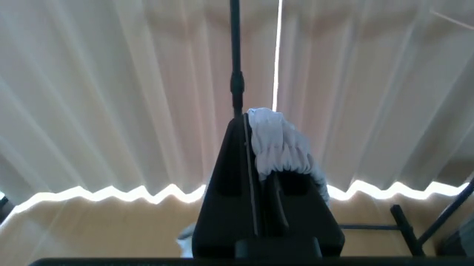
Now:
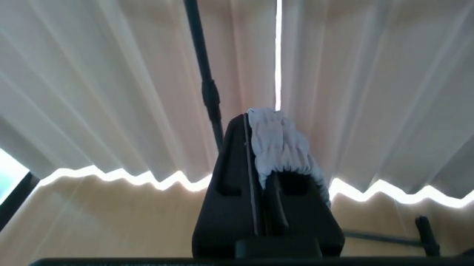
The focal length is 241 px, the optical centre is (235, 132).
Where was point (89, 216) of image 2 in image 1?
[75, 239]
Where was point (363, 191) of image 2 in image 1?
[345, 191]
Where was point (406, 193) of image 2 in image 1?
[381, 189]
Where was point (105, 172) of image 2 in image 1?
[92, 192]
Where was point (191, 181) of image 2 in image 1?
[186, 192]
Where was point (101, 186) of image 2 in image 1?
[88, 207]
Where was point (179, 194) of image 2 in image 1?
[173, 208]
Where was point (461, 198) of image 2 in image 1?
[423, 190]
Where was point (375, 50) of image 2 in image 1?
[351, 59]
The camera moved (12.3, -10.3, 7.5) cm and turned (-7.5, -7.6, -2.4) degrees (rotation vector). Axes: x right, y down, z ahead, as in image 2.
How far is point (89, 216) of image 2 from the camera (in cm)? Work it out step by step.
Same point in image 1: (75, 239)
Lens distortion: small
With the camera's turn undone = (75, 239) rotated by (7.5, 7.6, 2.4) degrees = (120, 192)
Shift in x = 120 - 89 = 31 px
Pixels from centre = 120 - 235 = -115 px
Depth = (focal length · move right - pixels from centre · move ahead) / shift = (241 · 12.3 - (-115) · 7.5) / 31 = (2964.3 - (-862.5)) / 31 = 3826.8 / 31 = 123.4 cm
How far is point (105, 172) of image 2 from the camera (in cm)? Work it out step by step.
Same point in image 1: (92, 192)
Lens distortion: small
With the camera's turn undone = (92, 192) rotated by (7.5, 7.6, 2.4) degrees = (133, 152)
Shift in x = 133 - 105 = 28 px
Pixels from centre = 133 - 235 = -102 px
Depth = (focal length · move right - pixels from centre · move ahead) / shift = (241 · 12.3 - (-102) · 7.5) / 28 = (2964.3 - (-765)) / 28 = 3729.3 / 28 = 133.2 cm
